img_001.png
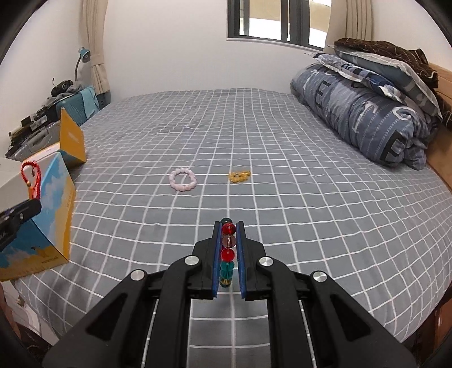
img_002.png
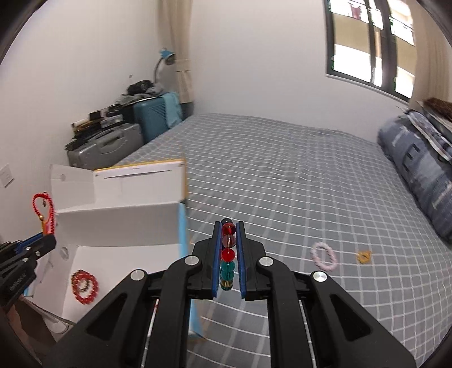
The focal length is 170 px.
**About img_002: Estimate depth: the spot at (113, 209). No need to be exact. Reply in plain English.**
The camera is separated from the spot at (113, 209) by 29 cm.

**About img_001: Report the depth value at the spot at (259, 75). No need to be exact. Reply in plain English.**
Looking through the camera, the spot at (259, 75) is about 103 cm away.

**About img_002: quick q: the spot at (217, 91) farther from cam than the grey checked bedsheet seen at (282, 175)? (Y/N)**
Y.

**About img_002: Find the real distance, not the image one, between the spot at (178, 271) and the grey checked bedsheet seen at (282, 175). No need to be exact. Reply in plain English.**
distance from the spot at (178, 271) to the grey checked bedsheet seen at (282, 175) is roughly 64 cm

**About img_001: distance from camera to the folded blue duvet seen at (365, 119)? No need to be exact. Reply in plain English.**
The image puts the folded blue duvet seen at (365, 119) at a depth of 45 cm.

